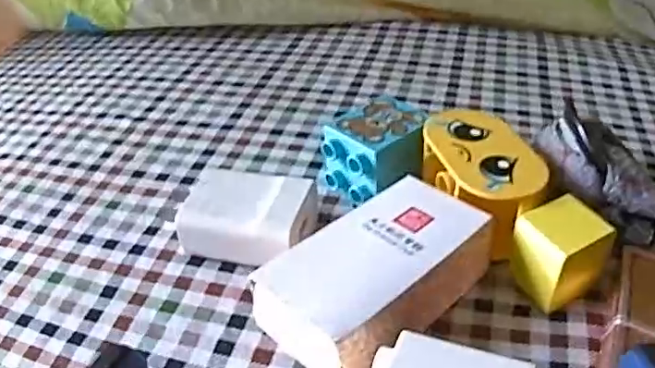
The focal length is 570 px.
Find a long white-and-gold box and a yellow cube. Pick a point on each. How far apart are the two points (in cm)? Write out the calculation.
Long white-and-gold box: pixel (369, 268), depth: about 17.9 cm
Yellow cube: pixel (558, 251), depth: about 18.2 cm
Difference in the image plane: about 6.3 cm
Depth difference = 18.2 - 17.9 = 0.3 cm
Total distance = sqrt(difference in the image plane^2 + depth difference^2) = sqrt(6.3^2 + 0.3^2) = 6.3 cm
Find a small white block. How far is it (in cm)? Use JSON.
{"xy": [243, 213], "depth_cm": 20.8}
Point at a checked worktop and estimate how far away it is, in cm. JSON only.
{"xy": [26, 203], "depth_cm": 24.0}
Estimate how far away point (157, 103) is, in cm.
31.7
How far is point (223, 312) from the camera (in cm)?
19.6
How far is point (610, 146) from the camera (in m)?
0.23
